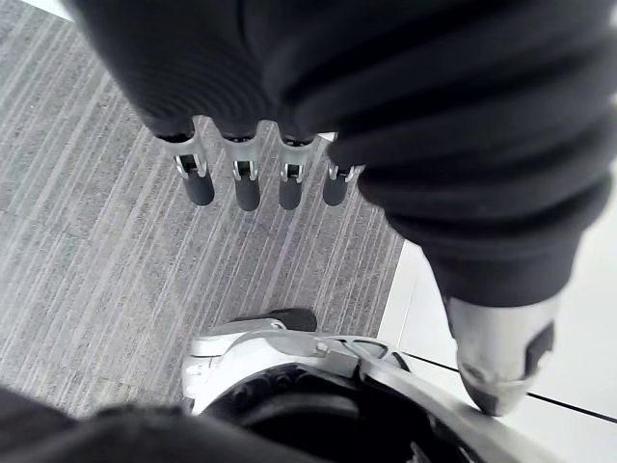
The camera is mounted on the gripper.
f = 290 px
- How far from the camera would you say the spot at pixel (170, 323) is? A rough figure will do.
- About 52 cm.
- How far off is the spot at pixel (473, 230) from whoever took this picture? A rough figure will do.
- About 6 cm.
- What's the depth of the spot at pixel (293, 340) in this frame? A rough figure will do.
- About 13 cm.
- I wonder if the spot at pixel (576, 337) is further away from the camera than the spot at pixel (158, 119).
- Yes.
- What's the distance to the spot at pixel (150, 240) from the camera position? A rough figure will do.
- About 52 cm.
